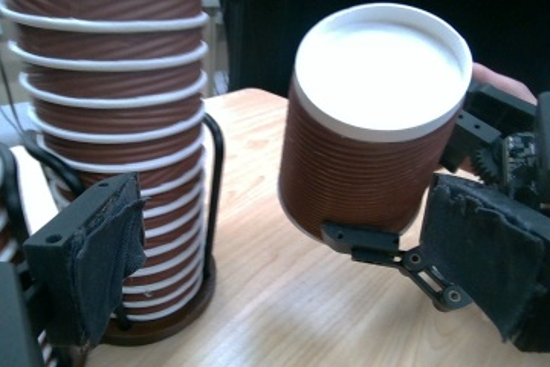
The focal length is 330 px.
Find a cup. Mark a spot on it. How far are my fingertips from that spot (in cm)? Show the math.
Where the fingertips would meet: pixel (276, 205), depth ~ 11.4 cm
Cup: pixel (382, 66), depth ~ 13.7 cm
Ahead = object depth - fingertip depth = 13.7 - 11.4 = 2.3 cm
Right of the fingertips ~ 4.6 cm
Down from the fingertips ~ -5.6 cm
Distance = sqrt(ahead**2 + right**2 + down**2) = sqrt(2.3**2 + 4.6**2 + (-5.6)**2) = 7.6 cm
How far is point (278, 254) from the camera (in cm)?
28.8
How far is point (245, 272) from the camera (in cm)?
27.0
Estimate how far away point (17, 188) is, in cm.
13.7
